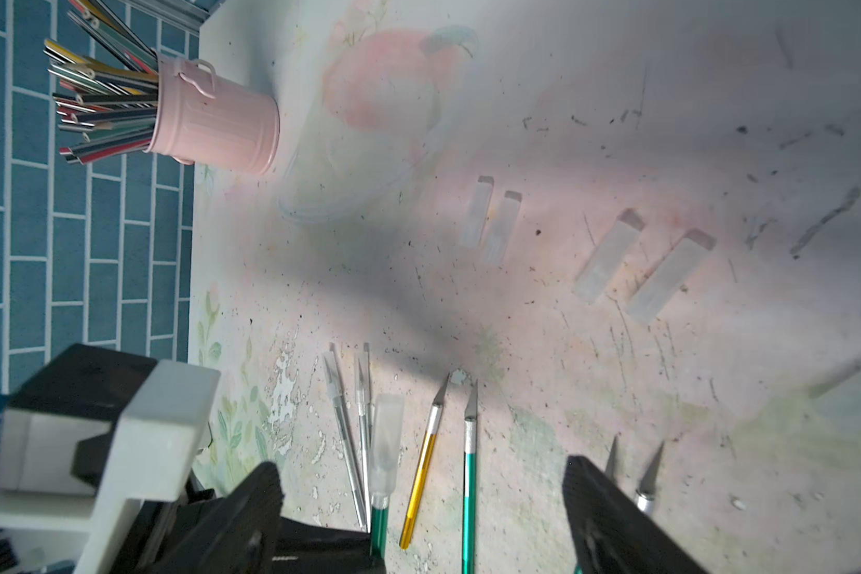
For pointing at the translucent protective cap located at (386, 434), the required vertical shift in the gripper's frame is down.
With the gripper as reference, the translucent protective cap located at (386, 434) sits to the left.
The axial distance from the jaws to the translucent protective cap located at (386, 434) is 0.134 meters.
